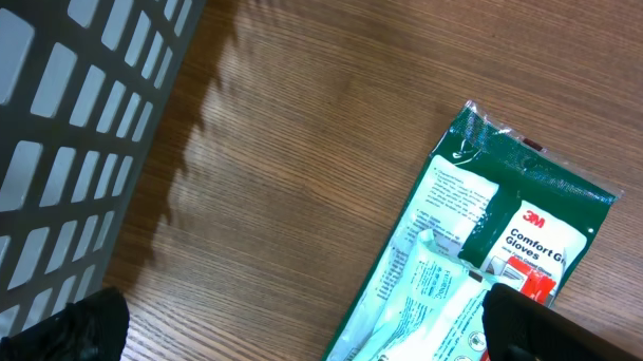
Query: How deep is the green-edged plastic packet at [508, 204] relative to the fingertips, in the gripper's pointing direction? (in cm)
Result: 15.1 centimeters
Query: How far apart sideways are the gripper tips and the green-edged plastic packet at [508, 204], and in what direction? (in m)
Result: Right: 0.151 meters
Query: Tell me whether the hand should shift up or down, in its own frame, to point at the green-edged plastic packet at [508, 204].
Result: Down
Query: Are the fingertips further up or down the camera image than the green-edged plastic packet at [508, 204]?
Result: Down
